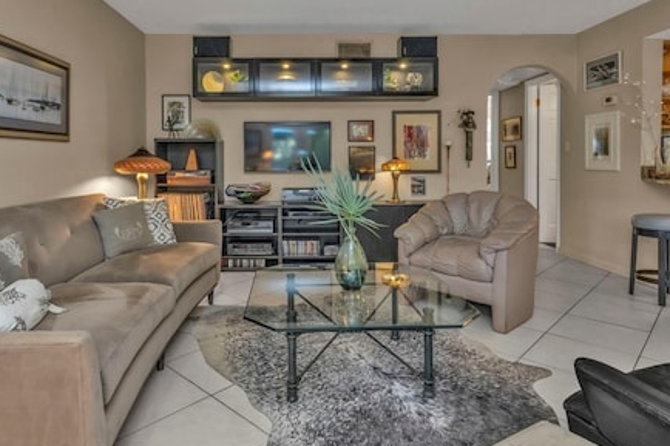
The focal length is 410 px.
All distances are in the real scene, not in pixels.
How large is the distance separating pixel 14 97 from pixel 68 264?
3.53 feet

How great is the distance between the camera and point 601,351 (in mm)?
2785

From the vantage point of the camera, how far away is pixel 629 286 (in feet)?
13.1

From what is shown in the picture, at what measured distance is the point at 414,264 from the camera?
338 cm

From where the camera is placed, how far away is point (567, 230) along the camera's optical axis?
526cm

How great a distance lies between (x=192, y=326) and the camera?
301 cm

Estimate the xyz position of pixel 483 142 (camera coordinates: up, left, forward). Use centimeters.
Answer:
(94, -169, 490)

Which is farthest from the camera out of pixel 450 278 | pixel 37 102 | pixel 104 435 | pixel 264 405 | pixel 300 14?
pixel 300 14

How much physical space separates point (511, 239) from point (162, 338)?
2320mm

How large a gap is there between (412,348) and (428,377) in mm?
516

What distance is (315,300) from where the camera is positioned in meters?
2.42

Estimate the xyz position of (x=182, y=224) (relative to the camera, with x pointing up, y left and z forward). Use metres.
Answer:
(-0.01, 1.29, 3.38)

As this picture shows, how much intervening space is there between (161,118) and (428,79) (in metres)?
2.99

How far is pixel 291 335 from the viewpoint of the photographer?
6.78ft

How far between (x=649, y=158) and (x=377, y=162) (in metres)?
2.58

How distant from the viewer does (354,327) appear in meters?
1.99

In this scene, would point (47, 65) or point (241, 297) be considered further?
point (241, 297)

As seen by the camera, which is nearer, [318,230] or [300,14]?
[300,14]

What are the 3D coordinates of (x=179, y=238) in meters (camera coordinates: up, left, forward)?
(-0.12, 1.29, 3.33)

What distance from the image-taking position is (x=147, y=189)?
4.10m

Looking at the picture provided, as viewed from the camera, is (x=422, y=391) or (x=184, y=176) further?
(x=184, y=176)

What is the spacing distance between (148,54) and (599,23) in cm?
488

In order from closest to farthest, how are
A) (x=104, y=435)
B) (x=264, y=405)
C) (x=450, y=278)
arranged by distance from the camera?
(x=104, y=435) → (x=264, y=405) → (x=450, y=278)
